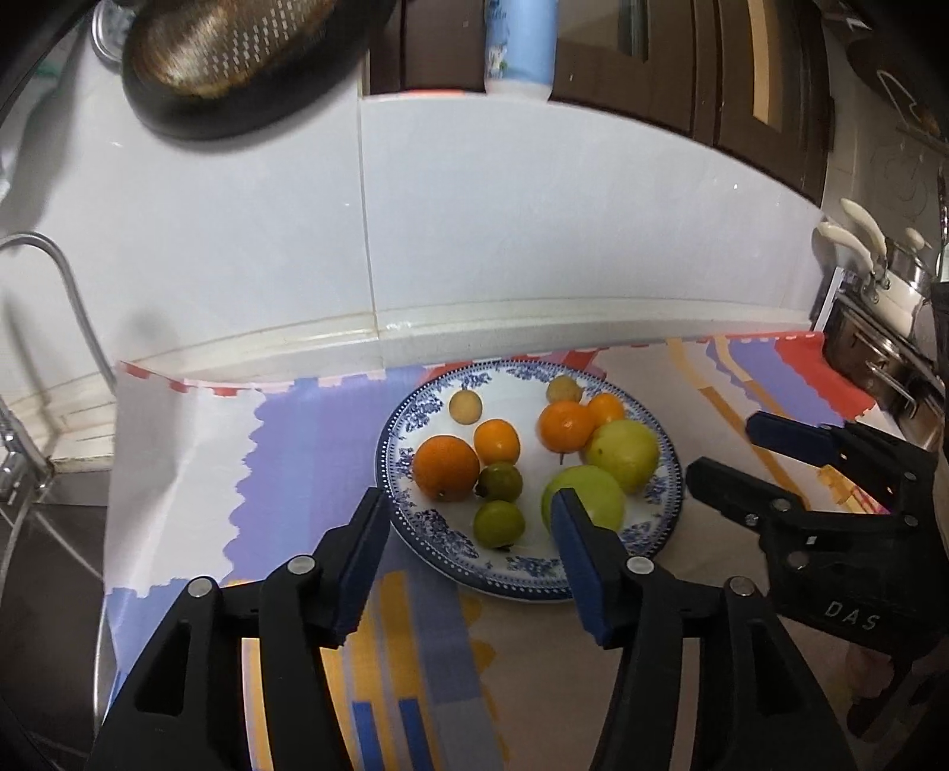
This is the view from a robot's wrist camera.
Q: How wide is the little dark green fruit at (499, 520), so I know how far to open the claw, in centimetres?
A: 3 centimetres
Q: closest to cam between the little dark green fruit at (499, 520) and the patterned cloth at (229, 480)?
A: The little dark green fruit
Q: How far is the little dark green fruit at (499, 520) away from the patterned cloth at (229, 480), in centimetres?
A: 21 centimetres
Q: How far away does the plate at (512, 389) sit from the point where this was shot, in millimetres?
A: 313 millimetres
